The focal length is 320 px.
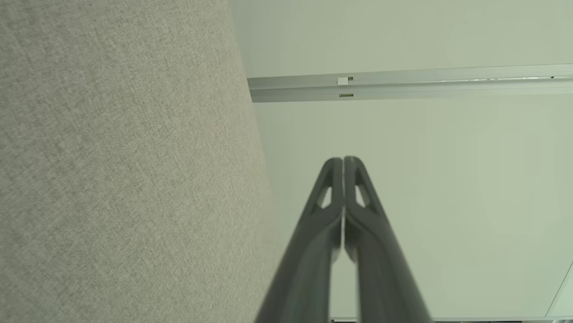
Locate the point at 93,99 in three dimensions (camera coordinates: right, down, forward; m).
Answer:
(-0.105, -0.034, 0.187)

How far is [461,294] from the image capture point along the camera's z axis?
1.075m

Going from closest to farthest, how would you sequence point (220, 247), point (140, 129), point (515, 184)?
point (140, 129)
point (220, 247)
point (515, 184)

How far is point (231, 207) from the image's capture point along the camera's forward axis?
36.1 centimetres

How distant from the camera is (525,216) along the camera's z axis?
0.846 m

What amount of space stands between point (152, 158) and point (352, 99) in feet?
1.961

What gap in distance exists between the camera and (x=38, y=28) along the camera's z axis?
0.156m

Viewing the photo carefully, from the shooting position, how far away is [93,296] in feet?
0.621

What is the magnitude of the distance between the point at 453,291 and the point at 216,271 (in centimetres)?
106.5

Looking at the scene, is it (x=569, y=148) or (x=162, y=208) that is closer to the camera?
(x=162, y=208)

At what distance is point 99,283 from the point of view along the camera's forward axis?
19.3 centimetres

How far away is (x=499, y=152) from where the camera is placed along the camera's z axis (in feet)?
2.469

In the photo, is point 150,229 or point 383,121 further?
point 383,121

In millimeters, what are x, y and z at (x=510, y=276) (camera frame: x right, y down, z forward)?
(766, 398, 987)

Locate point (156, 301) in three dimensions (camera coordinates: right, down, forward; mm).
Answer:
(-90, 98, 238)

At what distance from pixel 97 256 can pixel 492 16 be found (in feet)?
2.493

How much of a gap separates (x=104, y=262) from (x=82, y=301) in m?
0.022

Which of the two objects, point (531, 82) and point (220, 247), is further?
point (531, 82)

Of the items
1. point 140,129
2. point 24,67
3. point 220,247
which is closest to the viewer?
point 24,67

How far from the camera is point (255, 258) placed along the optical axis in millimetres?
431

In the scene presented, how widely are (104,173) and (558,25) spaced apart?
0.830m

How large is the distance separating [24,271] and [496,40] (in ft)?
2.630

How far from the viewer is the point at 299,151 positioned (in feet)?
2.861
